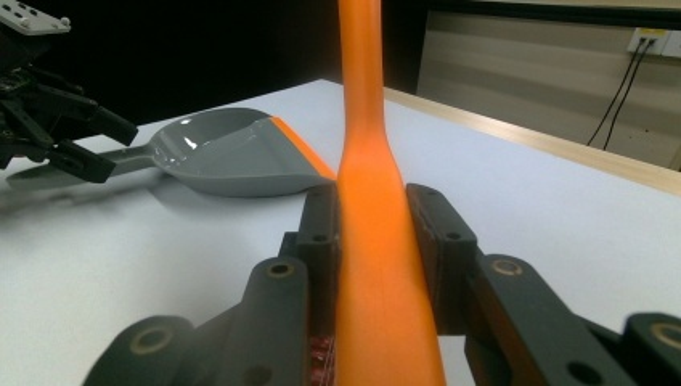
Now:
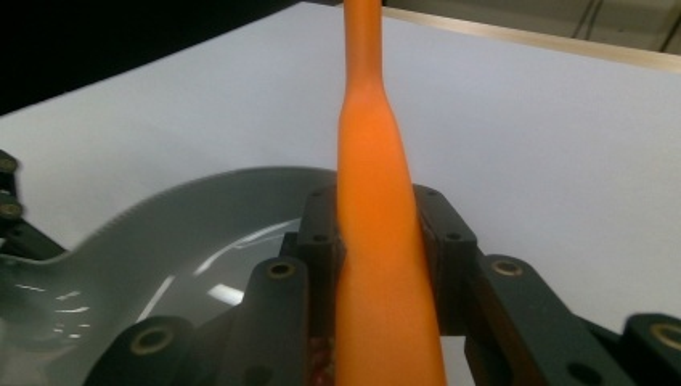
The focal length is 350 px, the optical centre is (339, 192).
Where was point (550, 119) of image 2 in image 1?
[477, 197]
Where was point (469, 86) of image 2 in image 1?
[425, 162]
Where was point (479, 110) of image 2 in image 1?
[422, 182]
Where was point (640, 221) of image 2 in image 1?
hidden
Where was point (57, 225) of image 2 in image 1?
[71, 224]
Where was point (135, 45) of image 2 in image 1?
[186, 99]
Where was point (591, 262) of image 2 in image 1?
hidden
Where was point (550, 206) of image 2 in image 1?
hidden
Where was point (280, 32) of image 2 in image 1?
[293, 102]
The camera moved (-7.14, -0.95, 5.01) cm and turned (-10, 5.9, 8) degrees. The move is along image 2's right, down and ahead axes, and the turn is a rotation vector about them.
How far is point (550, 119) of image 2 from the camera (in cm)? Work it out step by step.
In image 1: (477, 197)
Lens distortion: small
With the camera's turn undone = (477, 197) rotated by (10, -5.9, -8) degrees = (434, 120)
Disparity in x = 434 − 550 = -116 px
Pixels from centre = 434 − 339 = 95 px
Depth = (focal length × move right − pixels from centre × move ahead) ÷ disparity = (350 × (-7.14) − 95 × 5.01) ÷ (-116) = (-2499 − 475.95) ÷ (-116) = -2974.95 ÷ (-116) = 25.6 cm
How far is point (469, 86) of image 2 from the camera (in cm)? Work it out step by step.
In image 1: (425, 162)
Lens distortion: small
With the camera's turn undone = (425, 162) rotated by (10, -5.9, -8) degrees = (380, 91)
Disparity in x = 380 − 469 = -89 px
Pixels from centre = 380 − 339 = 41 px
Depth = (focal length × move right − pixels from centre × move ahead) ÷ disparity = (350 × (-7.14) − 41 × 5.01) ÷ (-89) = (-2499 − 205.41) ÷ (-89) = -2704.41 ÷ (-89) = 30.4 cm
